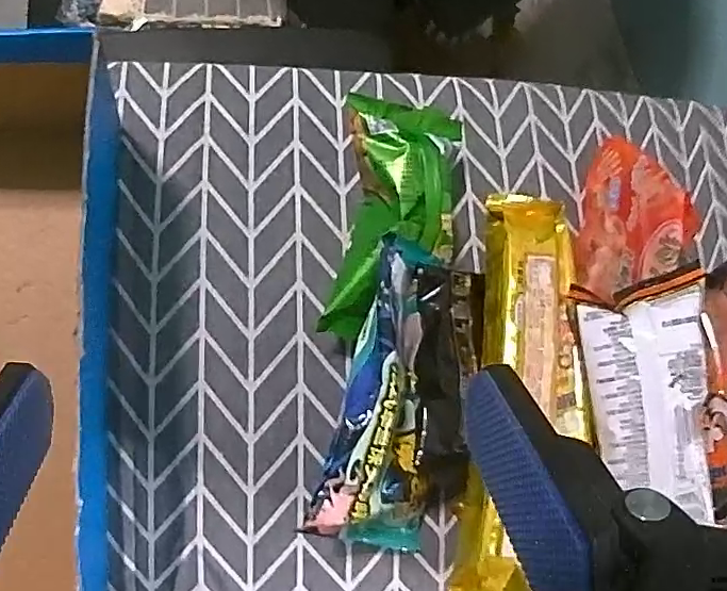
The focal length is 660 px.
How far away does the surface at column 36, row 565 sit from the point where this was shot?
30.8 cm
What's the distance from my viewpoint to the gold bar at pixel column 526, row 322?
32.7 cm
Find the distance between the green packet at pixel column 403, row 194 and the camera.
33.6 cm
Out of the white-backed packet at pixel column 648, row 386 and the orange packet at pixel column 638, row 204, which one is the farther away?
The orange packet
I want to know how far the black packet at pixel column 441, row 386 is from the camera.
32.9 cm
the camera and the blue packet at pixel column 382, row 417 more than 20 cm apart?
Yes
